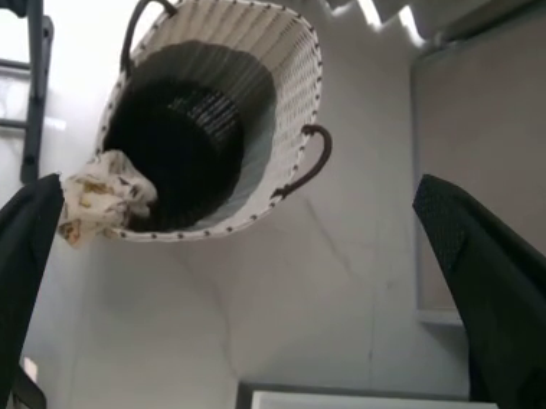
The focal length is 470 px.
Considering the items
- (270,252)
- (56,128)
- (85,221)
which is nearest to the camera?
(85,221)

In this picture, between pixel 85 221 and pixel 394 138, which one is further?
pixel 394 138

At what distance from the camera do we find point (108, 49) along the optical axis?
1087mm

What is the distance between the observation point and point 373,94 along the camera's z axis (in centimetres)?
146.2

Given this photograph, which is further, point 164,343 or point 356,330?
point 356,330

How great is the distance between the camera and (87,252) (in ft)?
3.37

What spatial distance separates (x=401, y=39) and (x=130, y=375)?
4.158ft

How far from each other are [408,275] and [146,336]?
79.5 cm

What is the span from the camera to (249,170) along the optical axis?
3.258ft

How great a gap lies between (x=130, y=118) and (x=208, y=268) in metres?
0.41

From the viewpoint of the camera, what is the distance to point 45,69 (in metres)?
0.98

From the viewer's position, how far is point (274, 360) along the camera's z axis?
123.7 cm

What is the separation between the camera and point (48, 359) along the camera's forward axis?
38.39 inches

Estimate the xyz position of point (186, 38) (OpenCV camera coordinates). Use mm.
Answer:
(-161, -312, 857)

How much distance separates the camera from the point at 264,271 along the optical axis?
124.1cm

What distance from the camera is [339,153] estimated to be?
138.3cm

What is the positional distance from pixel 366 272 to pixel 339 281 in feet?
0.31

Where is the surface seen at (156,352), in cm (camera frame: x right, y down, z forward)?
(-27.8, 35.4, 109.3)

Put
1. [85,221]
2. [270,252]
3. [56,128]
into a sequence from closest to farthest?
[85,221]
[56,128]
[270,252]

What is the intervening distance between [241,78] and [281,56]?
110mm

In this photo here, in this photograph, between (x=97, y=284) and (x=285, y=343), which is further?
(x=285, y=343)

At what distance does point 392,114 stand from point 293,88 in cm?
66.1

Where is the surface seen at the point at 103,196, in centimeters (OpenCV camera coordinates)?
(-24.0, -1.1, 63.7)
